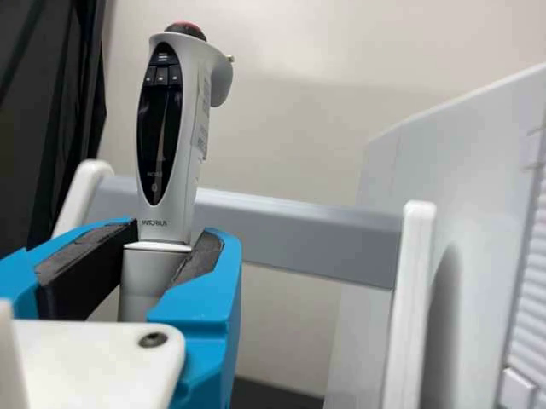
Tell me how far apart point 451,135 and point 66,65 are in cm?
106.3

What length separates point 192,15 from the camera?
102.4 cm

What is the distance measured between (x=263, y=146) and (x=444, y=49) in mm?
479

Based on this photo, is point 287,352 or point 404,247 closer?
point 404,247

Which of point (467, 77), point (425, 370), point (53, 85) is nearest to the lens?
point (425, 370)

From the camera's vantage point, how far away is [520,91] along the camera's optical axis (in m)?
0.219

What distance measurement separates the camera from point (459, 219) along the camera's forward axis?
26.3cm

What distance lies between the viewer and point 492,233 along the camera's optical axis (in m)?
0.225

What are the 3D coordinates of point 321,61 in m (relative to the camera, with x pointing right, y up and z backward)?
(0.122, 0.361, -0.939)

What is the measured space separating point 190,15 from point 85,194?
88.3cm

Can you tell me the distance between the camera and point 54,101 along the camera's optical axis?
3.321 feet

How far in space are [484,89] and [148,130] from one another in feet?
0.778

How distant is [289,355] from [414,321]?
73.2 centimetres

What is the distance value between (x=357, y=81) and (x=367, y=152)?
445 millimetres

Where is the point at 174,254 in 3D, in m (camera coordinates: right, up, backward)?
(-0.032, -0.016, -0.123)

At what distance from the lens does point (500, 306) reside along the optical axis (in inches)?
8.17

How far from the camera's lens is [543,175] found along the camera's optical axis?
7.52 inches

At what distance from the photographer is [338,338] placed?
1.788 feet

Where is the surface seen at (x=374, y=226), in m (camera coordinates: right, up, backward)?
(0.070, -0.015, -0.257)

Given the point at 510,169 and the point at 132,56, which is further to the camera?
the point at 132,56

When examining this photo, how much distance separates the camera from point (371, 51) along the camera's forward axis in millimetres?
908

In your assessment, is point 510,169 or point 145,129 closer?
point 145,129

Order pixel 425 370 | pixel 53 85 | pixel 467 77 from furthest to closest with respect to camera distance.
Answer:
pixel 53 85 → pixel 467 77 → pixel 425 370
